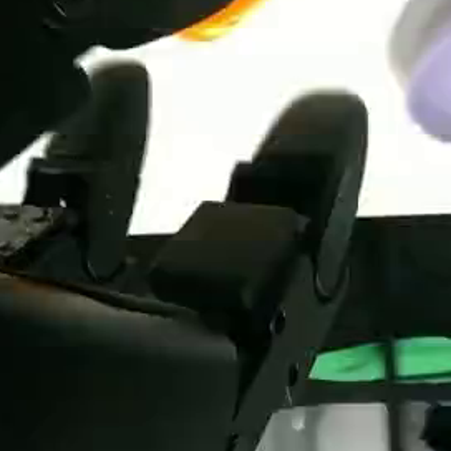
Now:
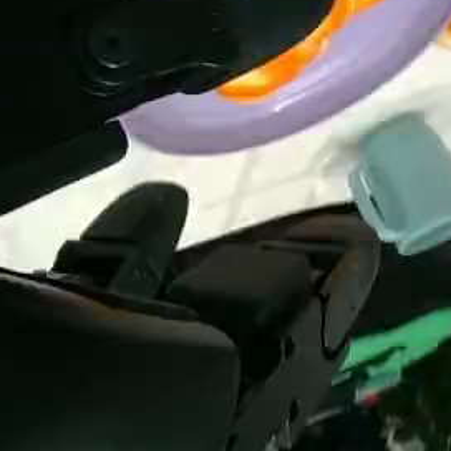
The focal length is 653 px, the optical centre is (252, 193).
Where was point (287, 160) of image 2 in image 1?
out of view
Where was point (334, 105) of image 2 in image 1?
out of view
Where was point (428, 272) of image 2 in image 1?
out of view
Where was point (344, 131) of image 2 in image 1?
out of view
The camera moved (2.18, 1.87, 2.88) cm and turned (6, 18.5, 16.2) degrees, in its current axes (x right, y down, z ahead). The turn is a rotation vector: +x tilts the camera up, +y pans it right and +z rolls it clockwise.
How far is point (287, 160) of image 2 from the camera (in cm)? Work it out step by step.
In image 1: out of view, so can't triangulate
Depth ≈ 50.9 cm
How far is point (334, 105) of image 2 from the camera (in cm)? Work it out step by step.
In image 1: out of view, so can't triangulate
Depth ≈ 40.0 cm
